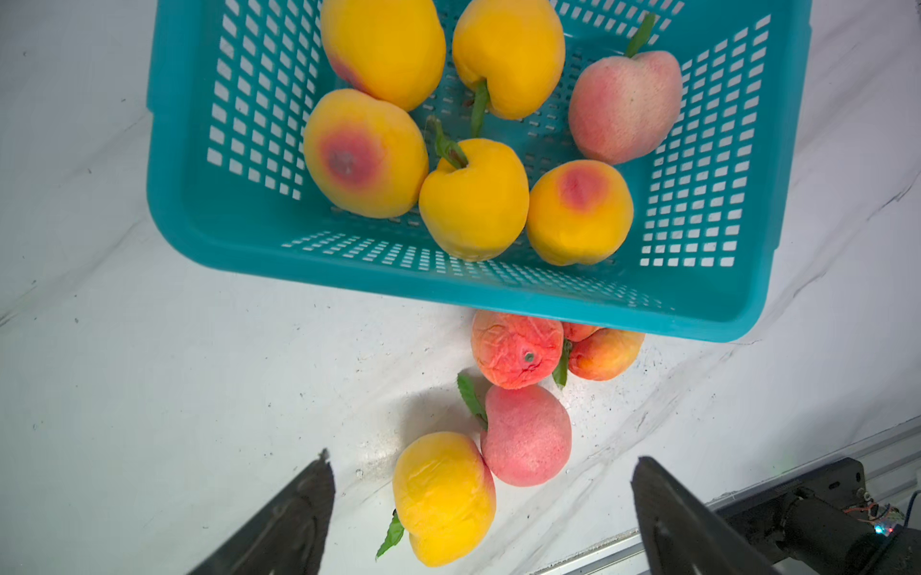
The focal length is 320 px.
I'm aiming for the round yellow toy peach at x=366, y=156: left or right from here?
Left.
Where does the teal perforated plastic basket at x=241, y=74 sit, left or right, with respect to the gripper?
Left.
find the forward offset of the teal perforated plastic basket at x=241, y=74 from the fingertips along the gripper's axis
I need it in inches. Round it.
6 in.
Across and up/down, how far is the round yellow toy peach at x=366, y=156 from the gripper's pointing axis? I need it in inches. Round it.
2 in to the left; 3 in up.
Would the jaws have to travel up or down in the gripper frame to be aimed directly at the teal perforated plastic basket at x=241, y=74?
Up.
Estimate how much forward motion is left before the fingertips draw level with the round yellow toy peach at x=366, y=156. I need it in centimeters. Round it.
14 cm.
